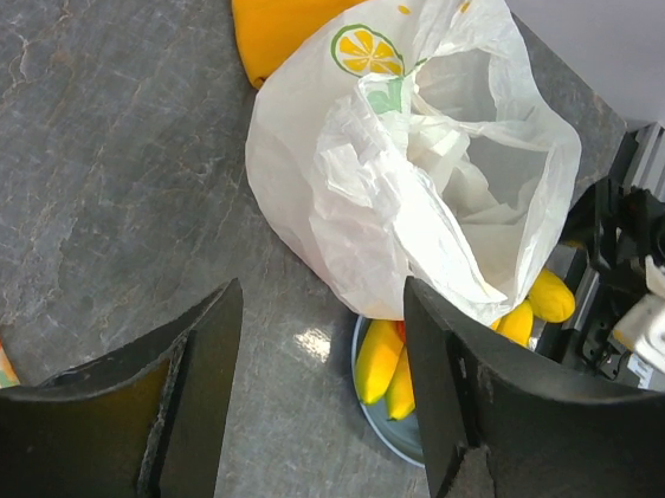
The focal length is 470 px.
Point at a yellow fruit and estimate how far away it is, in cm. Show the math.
Position in the image: (376, 357)
Edges: (359, 355), (396, 368)
Span in the image = √((396 - 359)² + (368 - 355)²) = 39 px
Real span ≈ 3.3 cm
Distance = focal length × real span / span in the image = 470 × 3.3 / 39 = 39.8 cm
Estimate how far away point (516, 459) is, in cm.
6.3
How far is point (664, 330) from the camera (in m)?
0.312
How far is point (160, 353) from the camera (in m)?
0.088
